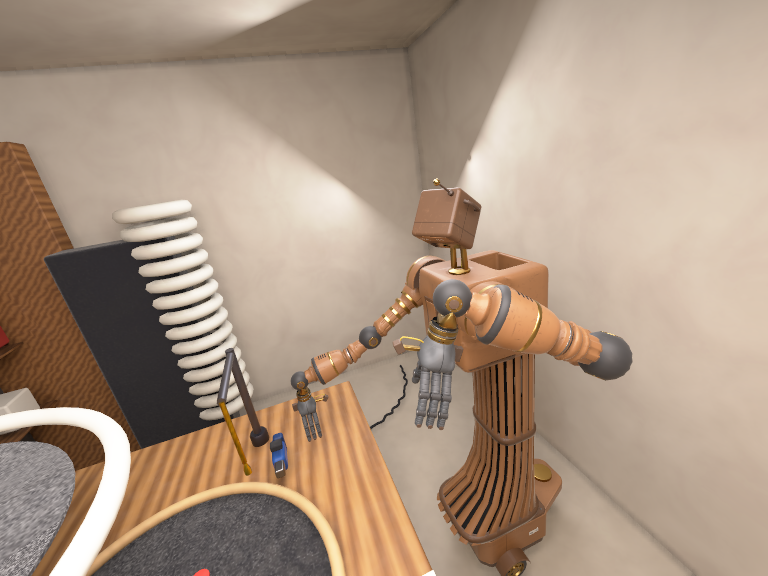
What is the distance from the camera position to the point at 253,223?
2655mm

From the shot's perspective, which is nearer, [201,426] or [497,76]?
[497,76]

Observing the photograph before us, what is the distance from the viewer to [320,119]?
2.603 meters

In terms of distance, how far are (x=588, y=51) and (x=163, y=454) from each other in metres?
2.576

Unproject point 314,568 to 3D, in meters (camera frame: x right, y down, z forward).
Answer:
(-0.214, 0.866, 1.031)

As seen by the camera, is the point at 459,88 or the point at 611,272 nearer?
the point at 611,272

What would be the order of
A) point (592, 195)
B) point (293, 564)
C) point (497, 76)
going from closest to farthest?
point (293, 564) < point (592, 195) < point (497, 76)

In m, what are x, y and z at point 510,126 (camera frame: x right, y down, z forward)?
(0.693, -0.884, 1.829)

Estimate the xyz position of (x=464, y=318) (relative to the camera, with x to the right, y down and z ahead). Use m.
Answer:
(0.245, 0.093, 1.018)

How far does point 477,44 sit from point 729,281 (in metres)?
1.707

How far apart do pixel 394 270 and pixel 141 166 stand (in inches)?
82.31

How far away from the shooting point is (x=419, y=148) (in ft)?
9.496

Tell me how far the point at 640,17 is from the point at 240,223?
2.527 metres

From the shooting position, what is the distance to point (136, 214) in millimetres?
1972

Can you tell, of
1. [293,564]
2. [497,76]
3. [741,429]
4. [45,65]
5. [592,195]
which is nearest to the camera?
[293,564]

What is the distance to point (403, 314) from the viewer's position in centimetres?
143.4

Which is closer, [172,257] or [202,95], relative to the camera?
[172,257]

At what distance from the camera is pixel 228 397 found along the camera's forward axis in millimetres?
2486

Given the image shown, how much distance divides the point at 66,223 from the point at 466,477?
297.4cm

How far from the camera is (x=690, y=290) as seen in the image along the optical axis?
1.202 m

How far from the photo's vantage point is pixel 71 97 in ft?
6.901

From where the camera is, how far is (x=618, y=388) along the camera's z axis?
1.589m

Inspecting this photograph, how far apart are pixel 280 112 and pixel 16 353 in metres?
2.432
